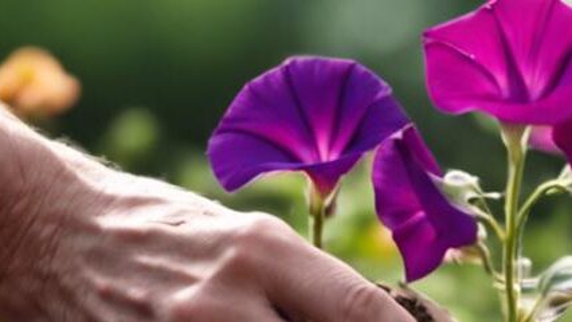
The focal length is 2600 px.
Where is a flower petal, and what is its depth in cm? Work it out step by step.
Position in the image: (305, 121)
Edges: (208, 150), (391, 97)
Span in pixels = sqrt((391 - 208)^2 + (150 - 97)^2) = 191 px
Real span ≈ 6.8 cm
Depth = focal length * real span / span in pixels = 2600 * 6.8 / 191 = 92.6 cm
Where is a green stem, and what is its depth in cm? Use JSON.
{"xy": [513, 254], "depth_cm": 90.3}
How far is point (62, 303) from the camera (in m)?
0.944
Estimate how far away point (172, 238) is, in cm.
90.9
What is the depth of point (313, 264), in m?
0.882
